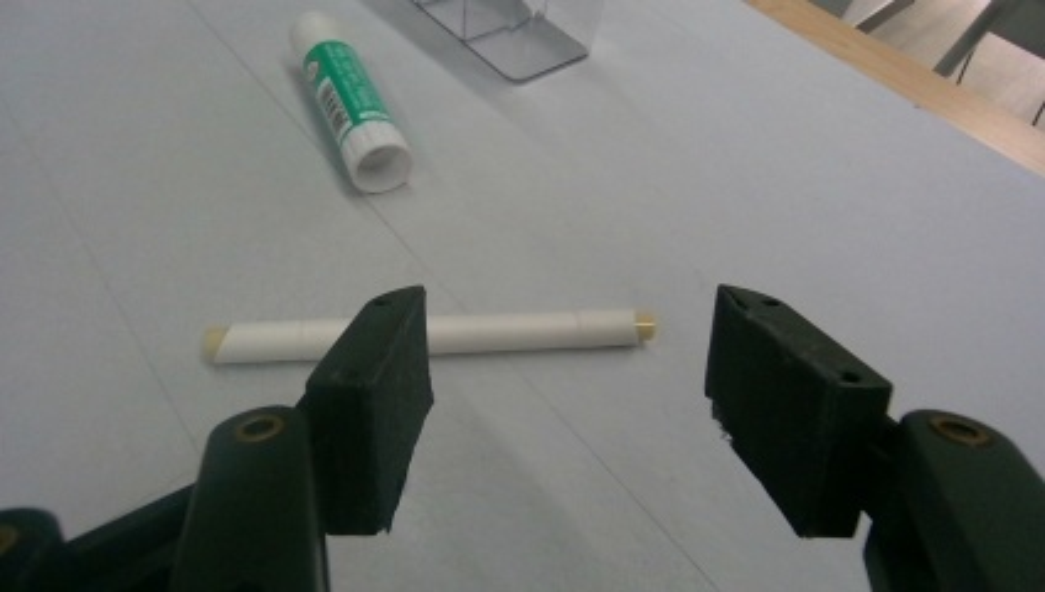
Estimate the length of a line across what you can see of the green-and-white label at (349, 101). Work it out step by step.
Real size: about 2.4 cm
Endpoints: (321, 115), (375, 89)
Size in pixels = sqrt((375 - 321)^2 + (115 - 89)^2) = 60 px
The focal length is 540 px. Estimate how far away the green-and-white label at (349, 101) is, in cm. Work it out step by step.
Distance from the camera = focal length * real size / size in pixels = 540 * 2.4 / 60 = 21.6 cm
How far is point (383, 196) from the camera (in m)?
0.220
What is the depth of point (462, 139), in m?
0.245
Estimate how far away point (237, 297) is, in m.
0.185
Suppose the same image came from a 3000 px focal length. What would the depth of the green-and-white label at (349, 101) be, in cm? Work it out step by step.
Distance from the camera = focal length * real size / size in pixels = 3000 * 2.4 / 60 = 120.0 cm
